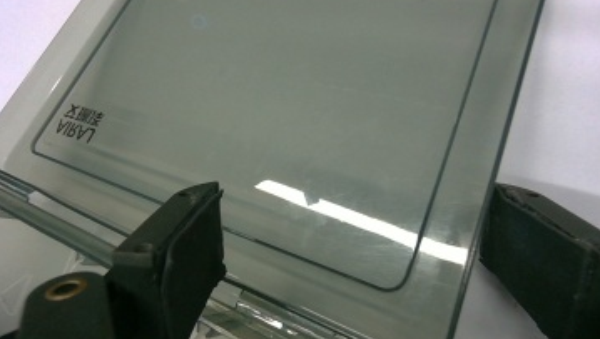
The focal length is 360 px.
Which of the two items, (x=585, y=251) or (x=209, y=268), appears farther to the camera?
(x=209, y=268)

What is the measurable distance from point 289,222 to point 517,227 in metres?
0.069

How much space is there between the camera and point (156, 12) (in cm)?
18.3

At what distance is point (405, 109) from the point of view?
0.388 ft

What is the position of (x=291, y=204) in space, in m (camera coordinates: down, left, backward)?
(0.012, 0.003, -0.125)

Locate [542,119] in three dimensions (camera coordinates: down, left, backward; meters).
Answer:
(-0.015, -0.071, -0.103)

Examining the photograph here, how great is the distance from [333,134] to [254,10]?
70 mm

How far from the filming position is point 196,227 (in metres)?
0.078

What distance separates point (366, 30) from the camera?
13.2 cm

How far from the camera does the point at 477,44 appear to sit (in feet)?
0.376

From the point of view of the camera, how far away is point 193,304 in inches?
2.97

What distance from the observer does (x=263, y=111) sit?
141 millimetres

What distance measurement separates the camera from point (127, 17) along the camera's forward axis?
0.625 ft

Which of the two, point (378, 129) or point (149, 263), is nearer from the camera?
point (149, 263)

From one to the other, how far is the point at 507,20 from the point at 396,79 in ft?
0.125

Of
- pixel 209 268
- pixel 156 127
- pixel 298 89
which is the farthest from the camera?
pixel 156 127

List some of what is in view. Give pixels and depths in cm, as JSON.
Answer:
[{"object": "lid", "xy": [284, 124], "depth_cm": 13.5}]

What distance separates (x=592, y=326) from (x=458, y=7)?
101 mm
